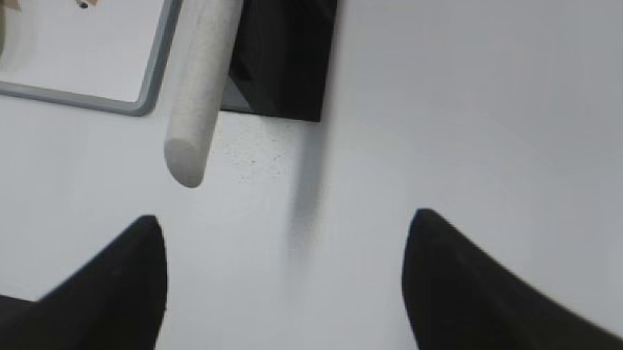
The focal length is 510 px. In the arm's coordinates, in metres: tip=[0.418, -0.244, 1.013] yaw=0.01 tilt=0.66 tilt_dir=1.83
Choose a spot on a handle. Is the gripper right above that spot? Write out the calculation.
Handle: pixel (197, 104)
Where the gripper would land: (345, 254)
Gap right in the picture ~ -0.056 m
Gap up in the picture ~ 0.067 m
Picture right, in the arm's axes = (cos(yaw), sin(yaw)) = (cos(0.01), sin(0.01)) = (1.000, 0.010)
Picture up, in the arm's axes = (-sin(yaw), cos(yaw)) = (-0.010, 1.000)
Move = gap right * picture right + gap up * picture up = -0.056 * (1.000, 0.010) + 0.067 * (-0.010, 1.000) = (-0.057, 0.066) m
Goal = tip + move = (0.418, -0.244) + (-0.057, 0.066) = (0.361, -0.178) m
Distance to move = sqrt((-0.057)**2 + 0.066**2) = 0.087 m
Lined up (within 0.02 m)? 0.087 >= 0.02, so no
